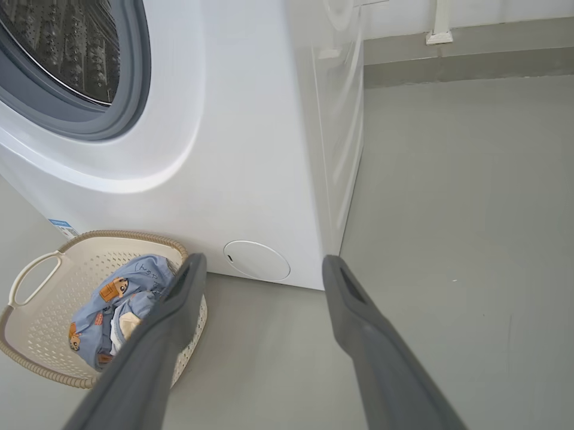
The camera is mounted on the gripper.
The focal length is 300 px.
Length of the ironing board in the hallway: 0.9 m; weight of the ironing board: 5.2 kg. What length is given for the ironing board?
0.9 m
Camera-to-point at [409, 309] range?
The depth is 0.446 metres.
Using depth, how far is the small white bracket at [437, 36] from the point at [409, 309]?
I'd say 0.781 metres.
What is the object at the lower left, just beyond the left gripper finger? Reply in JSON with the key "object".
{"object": "laundry basket"}
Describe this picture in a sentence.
A gripper's two dark fingers reach toward a white front-loading washing machine on a grey floor, with a beige basket holding some blue printed fabric beside it.
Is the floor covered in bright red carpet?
No, the floor is plain, smooth and grey.
